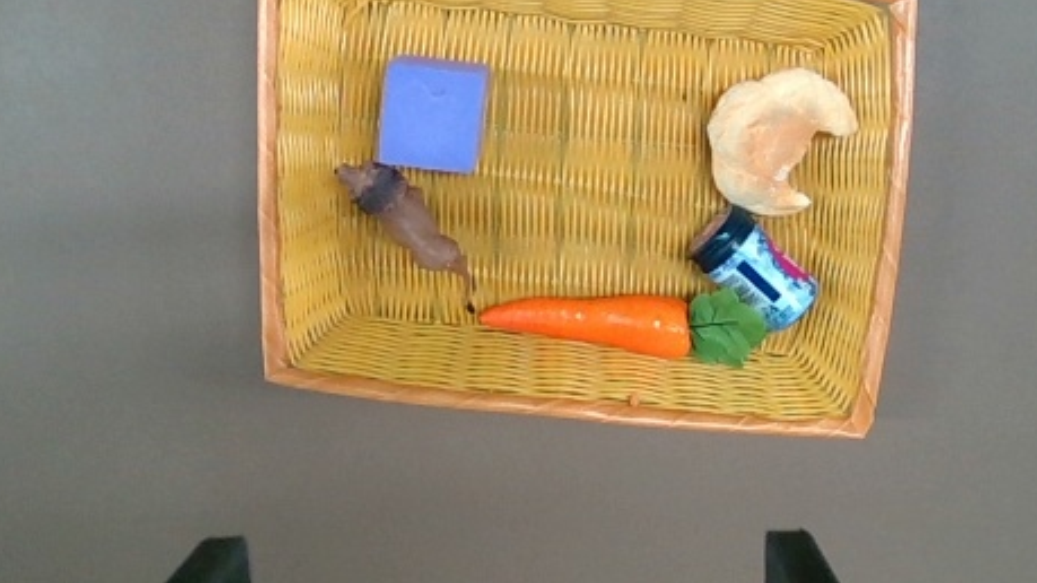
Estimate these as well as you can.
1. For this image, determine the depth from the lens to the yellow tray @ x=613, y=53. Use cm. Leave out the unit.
57.5
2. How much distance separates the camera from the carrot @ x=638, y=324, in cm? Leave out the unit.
57.8
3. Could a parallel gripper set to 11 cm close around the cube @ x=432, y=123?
Yes.
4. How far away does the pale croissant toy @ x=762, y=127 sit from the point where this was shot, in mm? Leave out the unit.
538
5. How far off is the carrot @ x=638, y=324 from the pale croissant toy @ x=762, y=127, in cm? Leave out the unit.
15.0
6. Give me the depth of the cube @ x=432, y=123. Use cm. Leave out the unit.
52.1
